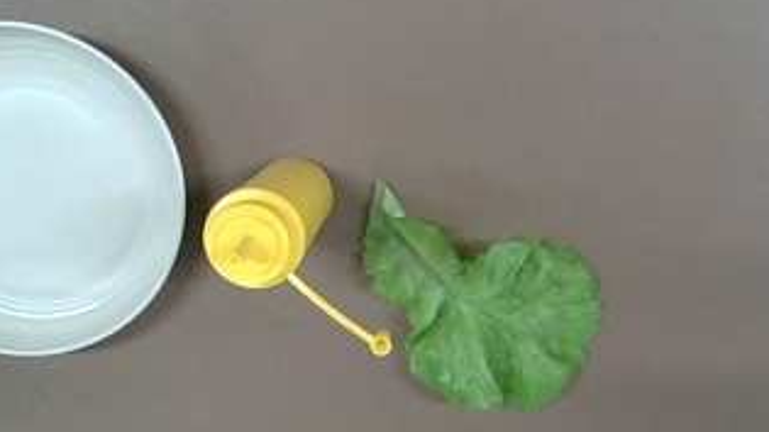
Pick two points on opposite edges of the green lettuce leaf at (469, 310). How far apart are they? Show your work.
Actual span ≈ 14.0 cm
Endpoints: (369, 276), (584, 350)
Span in the image = √((584 - 369)² + (350 - 276)²) = 227 px
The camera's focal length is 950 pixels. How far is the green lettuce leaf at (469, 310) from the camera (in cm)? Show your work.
Distance from the camera = focal length · actual span / span in the image = 950 · 14.0 / 227 = 58.6 cm
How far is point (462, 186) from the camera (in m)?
0.57
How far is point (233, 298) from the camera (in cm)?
58.5
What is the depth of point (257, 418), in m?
0.60
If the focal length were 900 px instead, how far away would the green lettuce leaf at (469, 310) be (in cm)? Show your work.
Distance from the camera = focal length · actual span / span in the image = 900 · 14.0 / 227 = 55.5 cm
